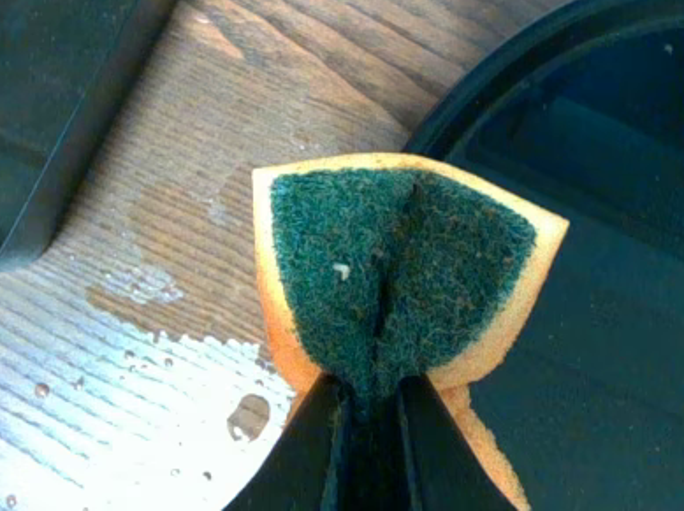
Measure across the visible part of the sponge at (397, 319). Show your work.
True size ≈ 4.3 cm
Endpoints: (263, 299), (515, 338)
Size in the image = sqrt((515 - 263)^2 + (338 - 299)^2) = 255 px
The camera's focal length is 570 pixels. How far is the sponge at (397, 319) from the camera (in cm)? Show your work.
Distance = focal length * true size / size in the image = 570 * 4.3 / 255 = 9.6 cm
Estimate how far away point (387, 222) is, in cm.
9.9
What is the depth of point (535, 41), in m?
0.229
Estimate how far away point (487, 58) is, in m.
0.229
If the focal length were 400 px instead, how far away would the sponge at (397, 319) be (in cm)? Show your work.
Distance = focal length * true size / size in the image = 400 * 4.3 / 255 = 6.7 cm
